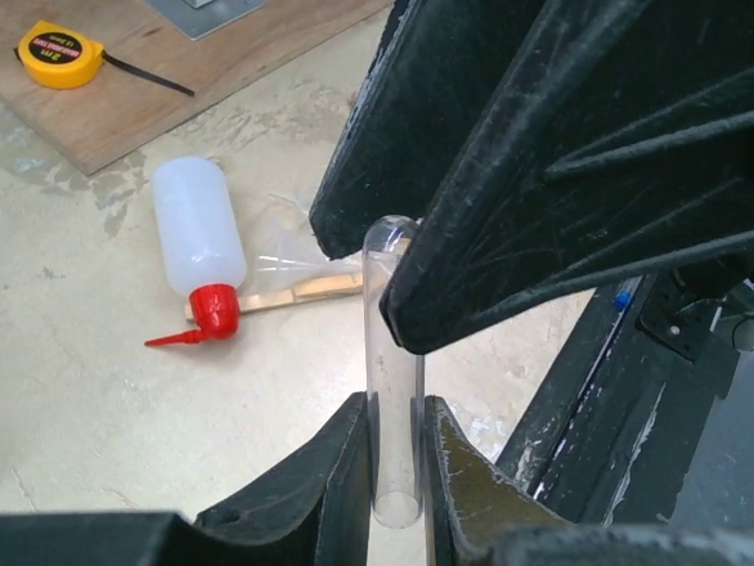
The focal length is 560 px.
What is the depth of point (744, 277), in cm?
51.4
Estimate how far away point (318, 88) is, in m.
0.59
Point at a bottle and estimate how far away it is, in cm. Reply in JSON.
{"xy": [197, 228], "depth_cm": 41.7}
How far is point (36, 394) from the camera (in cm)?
38.6
